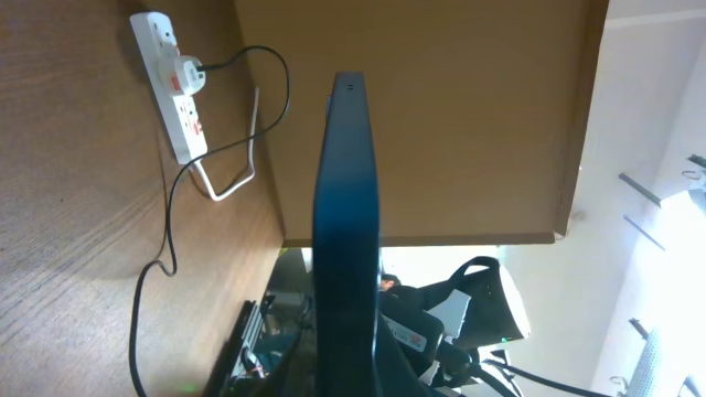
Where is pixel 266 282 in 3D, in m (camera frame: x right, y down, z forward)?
(-0.214, 0.204, 0.878)

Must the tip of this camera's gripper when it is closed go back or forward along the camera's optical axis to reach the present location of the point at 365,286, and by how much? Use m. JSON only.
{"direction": "back", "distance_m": 0.036}

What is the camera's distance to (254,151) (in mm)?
865

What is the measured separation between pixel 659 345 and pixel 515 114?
2884 mm

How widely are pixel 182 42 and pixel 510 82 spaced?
0.683m

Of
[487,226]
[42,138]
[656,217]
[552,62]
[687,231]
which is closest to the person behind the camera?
[42,138]

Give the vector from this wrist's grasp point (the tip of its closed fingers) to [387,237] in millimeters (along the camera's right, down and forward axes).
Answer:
(101, 79, 963)

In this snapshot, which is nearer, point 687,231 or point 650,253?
point 687,231

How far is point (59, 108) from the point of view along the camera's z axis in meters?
0.344

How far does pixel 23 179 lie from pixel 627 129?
10.165 ft

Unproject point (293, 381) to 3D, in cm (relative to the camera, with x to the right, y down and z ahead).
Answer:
(-1.0, 3.0, 5.8)

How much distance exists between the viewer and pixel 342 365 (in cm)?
6.3

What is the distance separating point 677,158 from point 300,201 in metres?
2.858

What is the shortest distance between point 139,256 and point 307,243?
0.666 m

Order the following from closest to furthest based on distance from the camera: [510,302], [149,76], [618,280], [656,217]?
[510,302] < [149,76] < [656,217] < [618,280]

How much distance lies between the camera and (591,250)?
9.421 ft

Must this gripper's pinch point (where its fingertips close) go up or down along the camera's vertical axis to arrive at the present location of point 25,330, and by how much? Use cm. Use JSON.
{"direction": "down", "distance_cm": 7.6}

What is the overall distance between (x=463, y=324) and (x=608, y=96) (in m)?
2.778

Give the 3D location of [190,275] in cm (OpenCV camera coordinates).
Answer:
(-25.3, 11.7, 55.1)

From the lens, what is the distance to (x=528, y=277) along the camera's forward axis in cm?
305.5

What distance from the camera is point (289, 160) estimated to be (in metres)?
0.980

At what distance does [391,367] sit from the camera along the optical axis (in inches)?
2.49

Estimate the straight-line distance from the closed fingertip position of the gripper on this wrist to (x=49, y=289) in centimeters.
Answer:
35.9

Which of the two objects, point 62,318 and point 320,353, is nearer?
point 320,353

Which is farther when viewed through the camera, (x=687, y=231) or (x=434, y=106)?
(x=687, y=231)

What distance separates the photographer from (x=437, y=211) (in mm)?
1008

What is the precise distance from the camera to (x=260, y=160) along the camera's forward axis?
2.974 ft
